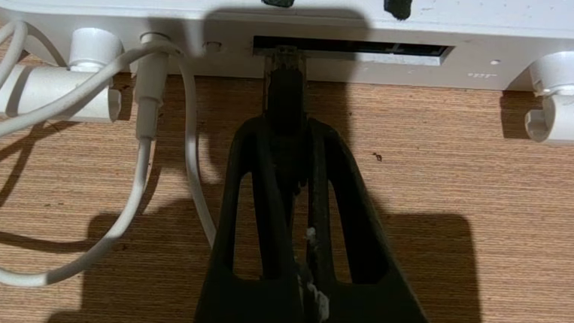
Q: Quick one: the spot at pixel (104, 247) nearer the lens than the spot at pixel (50, 130)? (Y/N)
A: Y
Q: Along the viewing direction, how far away is the spot at pixel (414, 32) (millimeters)? Digits only.
A: 132
Q: Let me know the depth of the spot at pixel (37, 319). Report lengths in millimeters. Digits only.
A: 134
Q: Depth of the spot at pixel (371, 44) from the viewer (millimeters)? Digits only.
A: 145
Q: Is the spot at pixel (42, 25) less than 60 millimeters away from where the picture was taken? (Y/N)
A: N
Q: Find the distance between the spot at pixel (112, 92) and the camera. Report lengths in millimeters. Digits only.
A: 135
